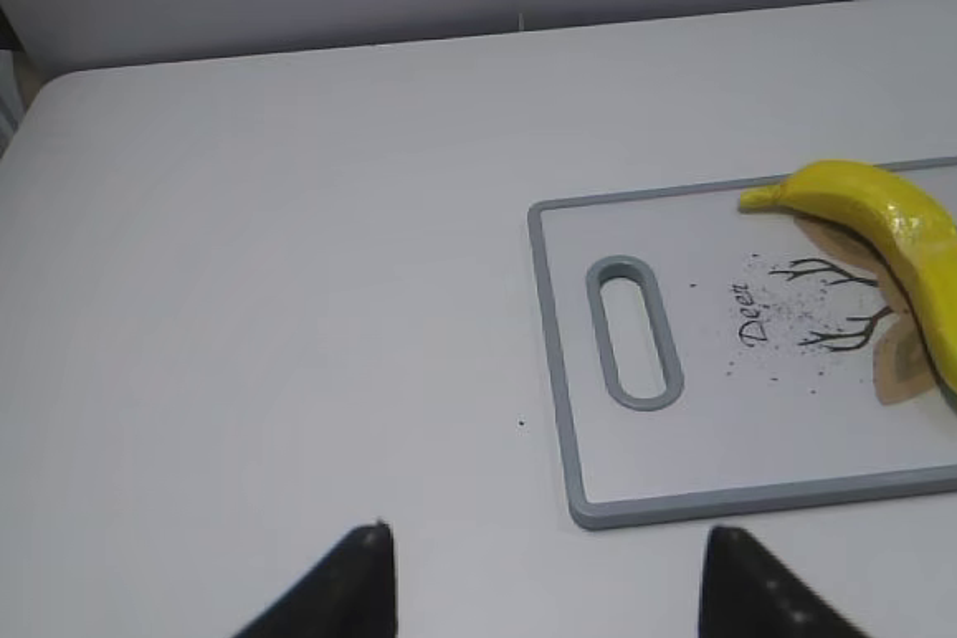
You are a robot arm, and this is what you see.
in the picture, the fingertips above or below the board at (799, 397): below
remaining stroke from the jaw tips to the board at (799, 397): 277mm
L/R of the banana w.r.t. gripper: right
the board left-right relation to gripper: right
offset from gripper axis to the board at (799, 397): 129mm to the right / 82mm down
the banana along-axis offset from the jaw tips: 316mm
